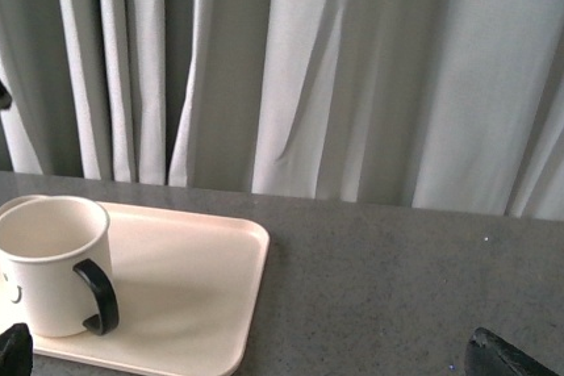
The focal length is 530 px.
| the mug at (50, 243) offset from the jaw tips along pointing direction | 312 millimeters |
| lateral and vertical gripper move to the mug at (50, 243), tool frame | left by 146 millimeters / down by 175 millimeters |
